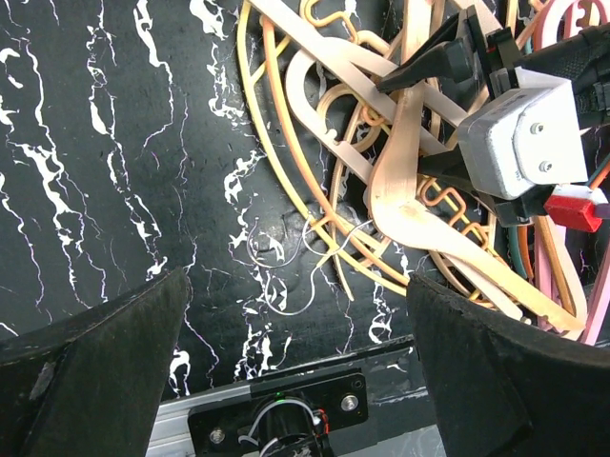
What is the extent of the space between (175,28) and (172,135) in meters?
0.088

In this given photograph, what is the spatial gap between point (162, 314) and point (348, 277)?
0.289m

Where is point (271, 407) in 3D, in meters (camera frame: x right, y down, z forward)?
(-0.028, 0.184, 0.385)

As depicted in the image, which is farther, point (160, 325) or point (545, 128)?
point (545, 128)

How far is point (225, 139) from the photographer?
1.109ft

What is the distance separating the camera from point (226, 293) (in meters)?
0.371

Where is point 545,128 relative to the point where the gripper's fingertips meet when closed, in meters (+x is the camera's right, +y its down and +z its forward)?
(0.114, -0.065, 0.018)

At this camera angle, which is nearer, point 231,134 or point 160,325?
point 160,325

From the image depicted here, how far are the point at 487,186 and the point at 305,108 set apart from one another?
16.9 centimetres

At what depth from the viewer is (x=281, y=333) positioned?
394 mm

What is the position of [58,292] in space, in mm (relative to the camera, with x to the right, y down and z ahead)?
(-219, 57, 339)

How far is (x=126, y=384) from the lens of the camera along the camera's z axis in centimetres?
9.9

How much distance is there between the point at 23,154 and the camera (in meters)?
0.308

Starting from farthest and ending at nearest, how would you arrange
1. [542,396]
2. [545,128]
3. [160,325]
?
1. [545,128]
2. [160,325]
3. [542,396]

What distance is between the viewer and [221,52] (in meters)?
0.321

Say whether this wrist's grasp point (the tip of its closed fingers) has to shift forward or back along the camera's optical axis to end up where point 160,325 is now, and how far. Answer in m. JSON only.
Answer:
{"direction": "back", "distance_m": 0.027}

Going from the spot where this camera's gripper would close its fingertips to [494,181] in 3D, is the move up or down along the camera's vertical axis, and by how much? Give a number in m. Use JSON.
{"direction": "up", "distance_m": 0.043}

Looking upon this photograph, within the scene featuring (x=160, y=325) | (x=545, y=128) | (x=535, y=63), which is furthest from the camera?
(x=535, y=63)

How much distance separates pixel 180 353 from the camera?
1.235ft

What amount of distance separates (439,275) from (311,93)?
0.241 m

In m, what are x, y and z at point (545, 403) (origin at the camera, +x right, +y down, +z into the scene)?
(0.042, 0.029, 0.063)

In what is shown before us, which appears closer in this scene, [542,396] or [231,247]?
[542,396]

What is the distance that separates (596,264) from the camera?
0.459 m

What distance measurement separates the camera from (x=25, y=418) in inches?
2.52

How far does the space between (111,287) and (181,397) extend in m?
0.138

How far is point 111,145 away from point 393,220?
0.824 ft

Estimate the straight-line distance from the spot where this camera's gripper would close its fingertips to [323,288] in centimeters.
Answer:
24.7
